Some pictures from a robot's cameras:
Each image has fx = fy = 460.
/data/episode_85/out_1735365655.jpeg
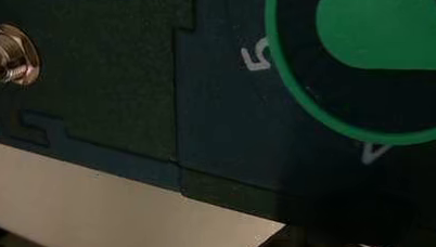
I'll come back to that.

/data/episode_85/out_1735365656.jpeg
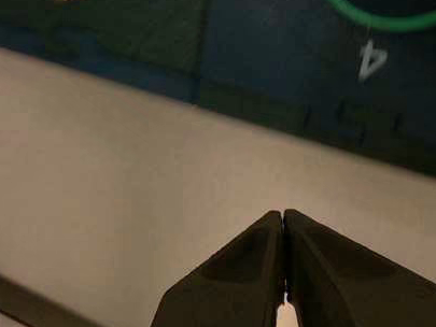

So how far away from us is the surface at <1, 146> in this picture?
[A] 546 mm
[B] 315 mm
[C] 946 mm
[B] 315 mm
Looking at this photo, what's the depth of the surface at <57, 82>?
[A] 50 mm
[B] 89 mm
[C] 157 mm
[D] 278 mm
[D] 278 mm
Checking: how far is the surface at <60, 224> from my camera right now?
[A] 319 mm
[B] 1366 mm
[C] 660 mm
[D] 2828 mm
[A] 319 mm
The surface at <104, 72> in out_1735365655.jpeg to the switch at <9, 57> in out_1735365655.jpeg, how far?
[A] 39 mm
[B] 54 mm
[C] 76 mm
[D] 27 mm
[D] 27 mm
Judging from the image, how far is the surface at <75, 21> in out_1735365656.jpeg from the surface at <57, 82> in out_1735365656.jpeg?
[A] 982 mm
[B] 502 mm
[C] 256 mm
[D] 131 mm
[D] 131 mm
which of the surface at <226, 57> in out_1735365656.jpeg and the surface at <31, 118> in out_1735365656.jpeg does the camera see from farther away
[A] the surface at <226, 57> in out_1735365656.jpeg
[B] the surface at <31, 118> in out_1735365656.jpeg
[B] the surface at <31, 118> in out_1735365656.jpeg
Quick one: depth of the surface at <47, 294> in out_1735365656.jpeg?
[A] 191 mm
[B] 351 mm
[B] 351 mm
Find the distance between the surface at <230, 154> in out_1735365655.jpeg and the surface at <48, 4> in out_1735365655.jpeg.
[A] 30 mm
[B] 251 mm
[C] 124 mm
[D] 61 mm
[D] 61 mm
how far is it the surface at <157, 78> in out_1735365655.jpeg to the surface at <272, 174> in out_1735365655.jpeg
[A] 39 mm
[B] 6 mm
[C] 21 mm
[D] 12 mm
[A] 39 mm
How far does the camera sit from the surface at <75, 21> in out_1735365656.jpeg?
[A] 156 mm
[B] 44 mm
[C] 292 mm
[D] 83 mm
[A] 156 mm
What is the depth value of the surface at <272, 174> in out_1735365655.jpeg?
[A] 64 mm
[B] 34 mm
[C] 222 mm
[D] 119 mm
[D] 119 mm
